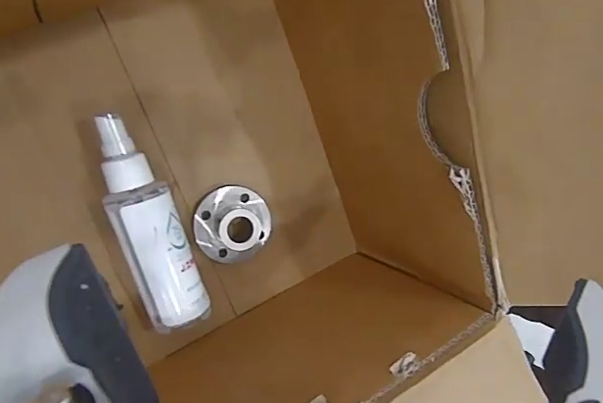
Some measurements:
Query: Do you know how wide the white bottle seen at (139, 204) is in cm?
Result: 3.4 centimeters
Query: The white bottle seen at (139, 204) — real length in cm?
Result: 11.9 centimeters
